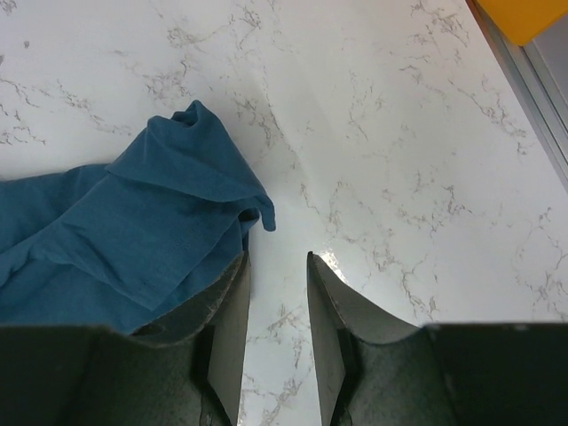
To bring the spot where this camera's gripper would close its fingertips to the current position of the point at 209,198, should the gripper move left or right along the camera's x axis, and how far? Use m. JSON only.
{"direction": "left", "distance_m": 0.042}

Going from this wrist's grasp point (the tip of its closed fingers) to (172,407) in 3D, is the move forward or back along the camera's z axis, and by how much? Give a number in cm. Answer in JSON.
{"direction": "back", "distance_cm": 9.3}

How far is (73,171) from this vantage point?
288 millimetres

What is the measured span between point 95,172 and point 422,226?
0.277 metres

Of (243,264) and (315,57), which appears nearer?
(243,264)

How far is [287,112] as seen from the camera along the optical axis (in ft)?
0.980

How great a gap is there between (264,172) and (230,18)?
0.462 ft

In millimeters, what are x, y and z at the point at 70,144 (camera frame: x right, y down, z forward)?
(-185, -61, 300)

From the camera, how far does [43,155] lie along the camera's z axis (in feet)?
0.985

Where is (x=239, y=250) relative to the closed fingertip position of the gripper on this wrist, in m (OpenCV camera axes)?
(-0.031, 0.007, 0.115)

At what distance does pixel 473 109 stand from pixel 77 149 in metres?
0.345

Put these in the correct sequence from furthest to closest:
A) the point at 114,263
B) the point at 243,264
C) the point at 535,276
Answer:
the point at 535,276 > the point at 114,263 > the point at 243,264

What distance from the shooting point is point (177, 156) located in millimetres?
205

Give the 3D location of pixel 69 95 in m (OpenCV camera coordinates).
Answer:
(-0.187, -0.104, 0.302)

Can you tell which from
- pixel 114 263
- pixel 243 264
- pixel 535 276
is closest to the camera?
pixel 243 264

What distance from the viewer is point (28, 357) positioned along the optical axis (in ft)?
0.106

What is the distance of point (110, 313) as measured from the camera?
0.253 m

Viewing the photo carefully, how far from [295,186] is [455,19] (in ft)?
0.668

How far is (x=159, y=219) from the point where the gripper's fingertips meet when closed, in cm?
11.2

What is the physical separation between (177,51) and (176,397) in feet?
1.016

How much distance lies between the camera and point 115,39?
11.96 inches

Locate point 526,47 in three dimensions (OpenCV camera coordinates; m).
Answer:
(0.218, -0.148, 0.306)

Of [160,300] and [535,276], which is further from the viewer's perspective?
[535,276]

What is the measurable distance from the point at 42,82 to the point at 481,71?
1.264ft

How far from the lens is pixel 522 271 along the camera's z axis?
0.290m

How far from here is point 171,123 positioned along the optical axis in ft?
0.669
